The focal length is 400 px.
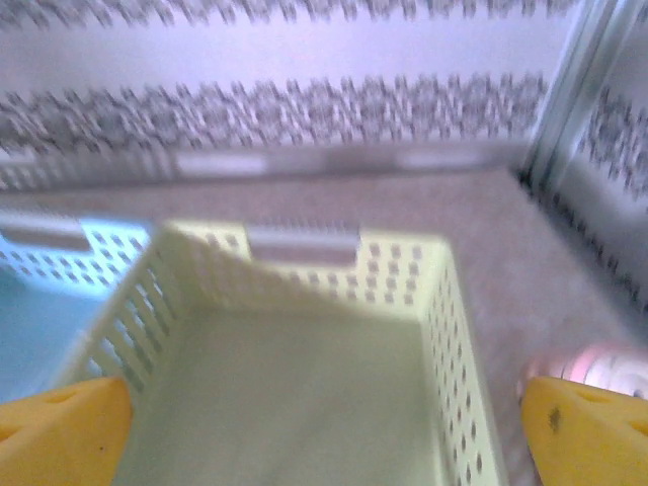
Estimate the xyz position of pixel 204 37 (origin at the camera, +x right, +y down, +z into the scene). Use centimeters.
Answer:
(-12.1, -21.0, 39.7)

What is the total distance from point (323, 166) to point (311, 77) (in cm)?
10.9

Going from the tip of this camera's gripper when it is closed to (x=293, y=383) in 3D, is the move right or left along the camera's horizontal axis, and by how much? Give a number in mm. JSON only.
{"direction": "left", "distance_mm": 23}

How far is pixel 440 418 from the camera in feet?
0.822

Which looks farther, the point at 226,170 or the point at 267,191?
the point at 226,170

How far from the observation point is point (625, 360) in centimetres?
19.4

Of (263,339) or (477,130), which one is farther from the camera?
(477,130)

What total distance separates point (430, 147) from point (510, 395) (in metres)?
0.316

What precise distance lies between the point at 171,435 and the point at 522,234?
0.361 metres

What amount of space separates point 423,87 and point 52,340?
0.433 m

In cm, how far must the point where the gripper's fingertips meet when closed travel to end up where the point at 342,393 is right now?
19.4

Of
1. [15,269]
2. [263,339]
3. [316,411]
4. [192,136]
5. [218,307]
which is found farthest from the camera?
[192,136]

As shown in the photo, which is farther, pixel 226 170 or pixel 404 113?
pixel 226 170

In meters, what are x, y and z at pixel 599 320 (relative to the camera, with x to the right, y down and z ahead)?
(0.225, 0.060, 0.322)

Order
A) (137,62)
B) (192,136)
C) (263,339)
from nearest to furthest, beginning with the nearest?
(263,339) < (137,62) < (192,136)

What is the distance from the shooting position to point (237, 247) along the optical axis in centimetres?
29.4

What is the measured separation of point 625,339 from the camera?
0.308 metres

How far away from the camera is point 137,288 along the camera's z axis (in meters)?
0.251

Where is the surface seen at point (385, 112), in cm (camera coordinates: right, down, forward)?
(7.1, -15.6, 46.1)

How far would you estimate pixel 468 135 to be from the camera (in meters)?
0.486

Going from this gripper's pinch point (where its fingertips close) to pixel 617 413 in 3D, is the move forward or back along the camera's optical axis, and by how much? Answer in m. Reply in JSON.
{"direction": "back", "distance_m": 0.021}

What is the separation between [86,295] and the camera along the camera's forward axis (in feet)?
1.124

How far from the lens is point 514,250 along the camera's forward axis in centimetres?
38.5

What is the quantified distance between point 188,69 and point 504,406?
0.422 meters

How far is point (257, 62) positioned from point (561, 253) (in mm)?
361

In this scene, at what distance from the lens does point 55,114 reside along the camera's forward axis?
0.435 metres

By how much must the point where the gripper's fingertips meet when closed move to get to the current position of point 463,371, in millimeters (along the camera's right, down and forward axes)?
(75, 32, 123)
